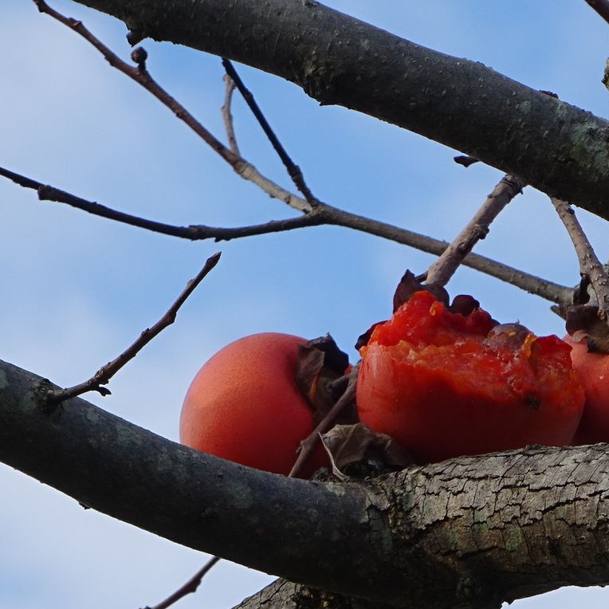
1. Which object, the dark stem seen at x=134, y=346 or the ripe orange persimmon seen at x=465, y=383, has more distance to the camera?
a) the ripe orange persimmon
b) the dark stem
a)
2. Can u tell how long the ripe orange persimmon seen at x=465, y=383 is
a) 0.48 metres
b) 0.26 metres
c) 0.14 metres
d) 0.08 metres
d)
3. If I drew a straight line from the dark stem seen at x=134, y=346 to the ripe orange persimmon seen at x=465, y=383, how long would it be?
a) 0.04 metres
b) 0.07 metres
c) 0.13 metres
c)
